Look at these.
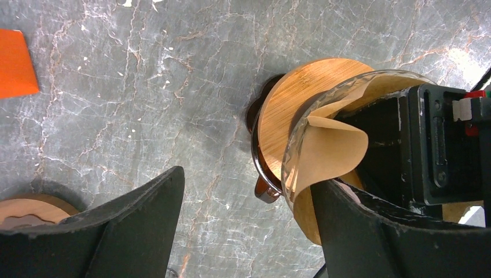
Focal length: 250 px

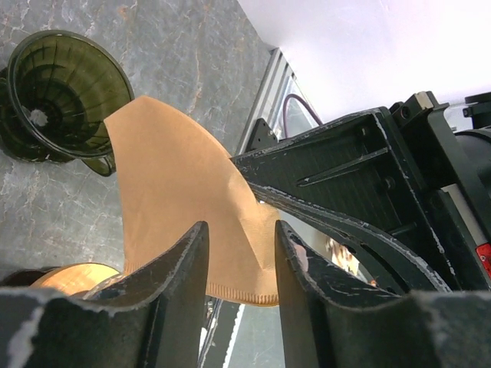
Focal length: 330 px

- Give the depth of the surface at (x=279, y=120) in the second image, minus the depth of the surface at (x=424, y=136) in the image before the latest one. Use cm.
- 60.4 centimeters
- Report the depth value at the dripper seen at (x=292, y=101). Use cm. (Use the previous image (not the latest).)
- Around 16.5 centimeters
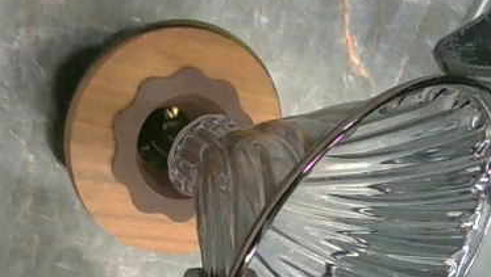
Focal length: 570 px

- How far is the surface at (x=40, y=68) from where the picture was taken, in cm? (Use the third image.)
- Around 30.5 centimeters
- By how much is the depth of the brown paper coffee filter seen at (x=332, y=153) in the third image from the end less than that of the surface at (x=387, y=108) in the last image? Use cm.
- 3.7 centimeters
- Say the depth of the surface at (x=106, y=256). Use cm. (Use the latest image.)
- Around 34.1 centimeters
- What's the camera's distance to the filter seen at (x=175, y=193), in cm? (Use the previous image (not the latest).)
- Around 17.7 centimeters
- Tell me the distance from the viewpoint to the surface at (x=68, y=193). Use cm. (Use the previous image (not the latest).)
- Around 33.6 centimeters
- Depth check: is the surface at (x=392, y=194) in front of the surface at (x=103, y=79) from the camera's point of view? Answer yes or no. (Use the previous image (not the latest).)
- Yes
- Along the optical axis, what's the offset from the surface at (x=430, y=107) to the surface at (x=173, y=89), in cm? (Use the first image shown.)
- Around 14.2 centimeters
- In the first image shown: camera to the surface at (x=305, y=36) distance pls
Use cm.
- Around 24.8 centimeters
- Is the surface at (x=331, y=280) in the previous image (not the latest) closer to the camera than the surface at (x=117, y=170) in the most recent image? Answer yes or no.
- Yes
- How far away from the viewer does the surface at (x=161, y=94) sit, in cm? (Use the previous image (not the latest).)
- Around 45.1 centimeters
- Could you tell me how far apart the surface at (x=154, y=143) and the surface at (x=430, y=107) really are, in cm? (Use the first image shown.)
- Around 23.4 centimeters
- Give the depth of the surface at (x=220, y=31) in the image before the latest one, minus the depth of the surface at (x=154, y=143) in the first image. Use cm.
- 31.8 centimeters
